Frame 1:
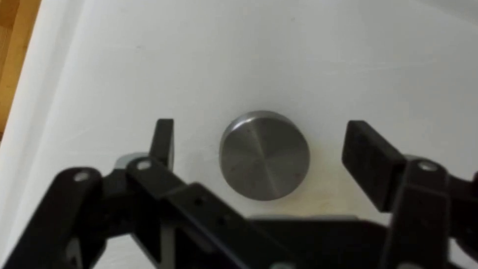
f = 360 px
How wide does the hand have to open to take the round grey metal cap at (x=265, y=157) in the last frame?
4.4 centimeters
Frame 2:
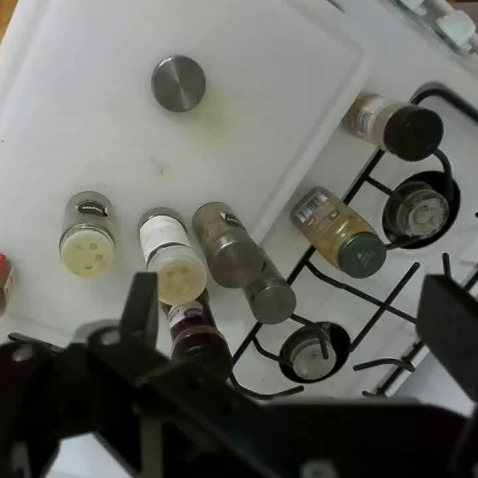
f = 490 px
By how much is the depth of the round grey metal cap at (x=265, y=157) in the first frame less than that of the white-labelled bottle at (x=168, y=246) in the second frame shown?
20.7 centimeters
